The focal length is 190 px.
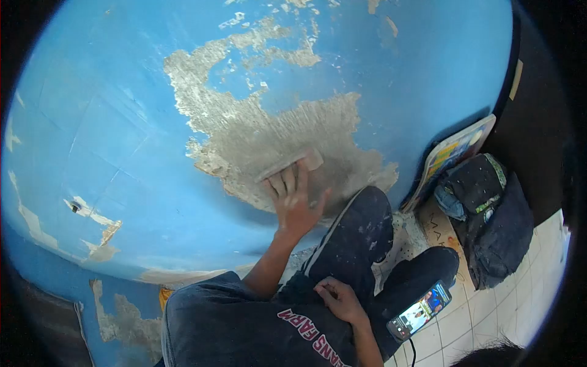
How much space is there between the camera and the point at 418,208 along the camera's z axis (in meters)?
0.78

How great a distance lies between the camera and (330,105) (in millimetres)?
250

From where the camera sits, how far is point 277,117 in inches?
9.71

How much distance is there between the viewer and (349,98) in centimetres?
24.4

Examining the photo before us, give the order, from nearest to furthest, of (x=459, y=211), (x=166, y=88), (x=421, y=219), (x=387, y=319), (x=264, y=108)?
1. (x=166, y=88)
2. (x=264, y=108)
3. (x=387, y=319)
4. (x=459, y=211)
5. (x=421, y=219)

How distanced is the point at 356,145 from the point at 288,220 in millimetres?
200

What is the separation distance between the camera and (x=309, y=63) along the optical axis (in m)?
0.19

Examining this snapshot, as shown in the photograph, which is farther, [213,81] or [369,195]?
[369,195]

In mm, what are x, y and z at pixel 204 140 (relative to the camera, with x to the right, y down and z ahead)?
(-118, -62, 241)

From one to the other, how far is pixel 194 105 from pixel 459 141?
0.60 metres

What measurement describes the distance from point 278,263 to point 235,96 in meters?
0.34

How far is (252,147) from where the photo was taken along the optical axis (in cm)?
28.2

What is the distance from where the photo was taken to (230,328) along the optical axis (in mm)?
183

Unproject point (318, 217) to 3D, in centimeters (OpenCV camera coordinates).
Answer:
(6.1, 6.7, 38.4)

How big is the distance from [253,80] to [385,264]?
0.92 metres

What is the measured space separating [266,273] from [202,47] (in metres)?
0.42

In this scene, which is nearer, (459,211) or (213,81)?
(213,81)

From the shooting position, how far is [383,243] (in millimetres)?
749

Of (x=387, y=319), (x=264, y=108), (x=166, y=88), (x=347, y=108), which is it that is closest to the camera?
(x=166, y=88)

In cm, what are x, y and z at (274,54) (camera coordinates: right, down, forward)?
(-1.6, -14.2, 16.8)

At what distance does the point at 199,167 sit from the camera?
281mm

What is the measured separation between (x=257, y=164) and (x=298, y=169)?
0.240 feet

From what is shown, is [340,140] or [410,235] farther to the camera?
[410,235]
